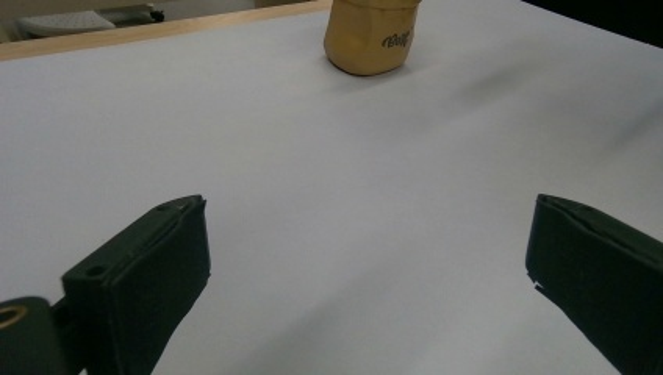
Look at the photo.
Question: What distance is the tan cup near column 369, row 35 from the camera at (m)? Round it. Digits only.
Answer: 0.29

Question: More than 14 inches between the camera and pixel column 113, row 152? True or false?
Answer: False

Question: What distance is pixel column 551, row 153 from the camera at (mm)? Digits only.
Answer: 255

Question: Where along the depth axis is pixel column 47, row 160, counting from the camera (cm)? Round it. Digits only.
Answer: 20

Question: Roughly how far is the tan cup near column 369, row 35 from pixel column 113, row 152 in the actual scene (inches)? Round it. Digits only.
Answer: 8

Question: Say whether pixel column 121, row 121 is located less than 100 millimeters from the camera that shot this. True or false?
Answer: False

